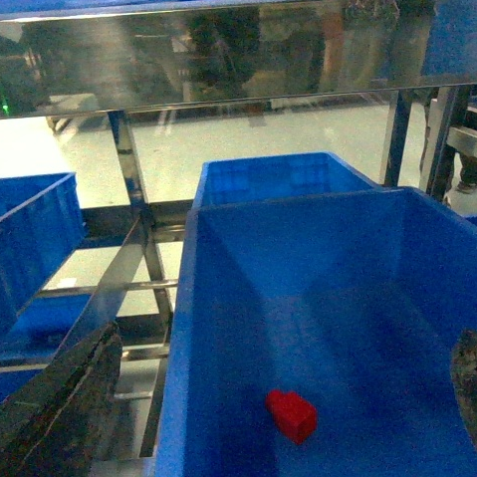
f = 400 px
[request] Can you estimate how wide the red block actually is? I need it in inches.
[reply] ~1.6 inches
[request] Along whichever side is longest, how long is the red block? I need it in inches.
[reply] ~2.4 inches
